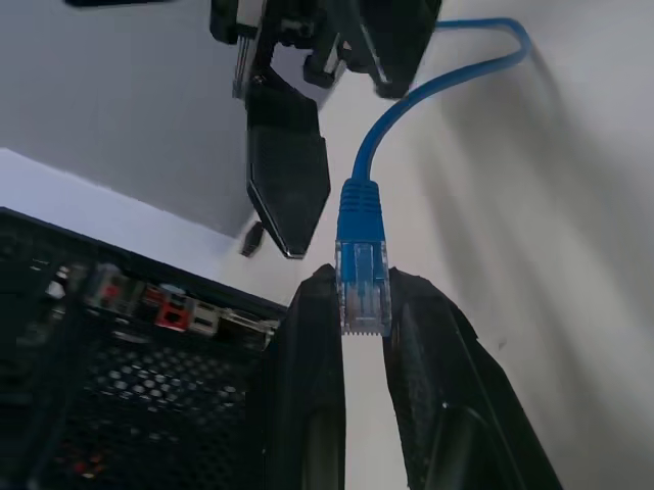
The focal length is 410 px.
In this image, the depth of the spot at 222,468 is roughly 22.9 cm.
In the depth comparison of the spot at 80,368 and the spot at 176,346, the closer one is the spot at 80,368.
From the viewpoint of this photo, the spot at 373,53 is 7.6 cm away.
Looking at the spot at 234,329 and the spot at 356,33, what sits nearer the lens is the spot at 356,33.
